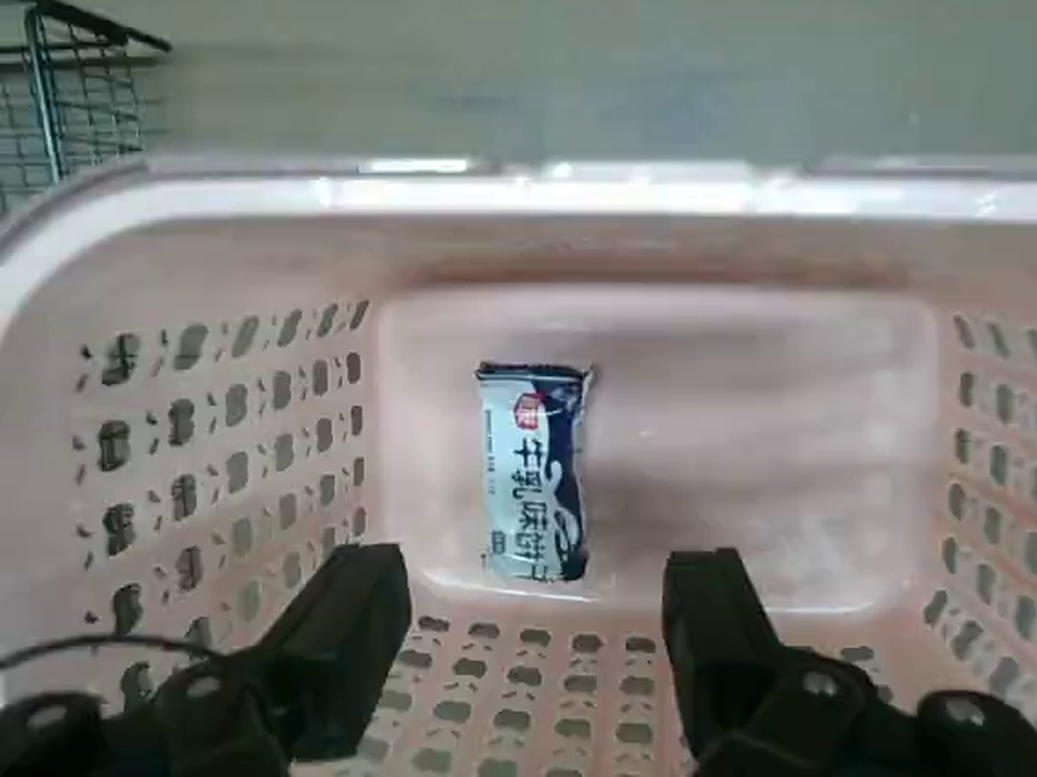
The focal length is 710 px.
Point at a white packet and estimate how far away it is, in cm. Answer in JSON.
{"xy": [537, 474], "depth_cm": 28.3}
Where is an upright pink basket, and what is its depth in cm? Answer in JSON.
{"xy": [763, 452], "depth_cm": 29.6}
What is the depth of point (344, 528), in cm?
28.5
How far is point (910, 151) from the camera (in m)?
0.278
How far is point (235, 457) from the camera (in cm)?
22.0
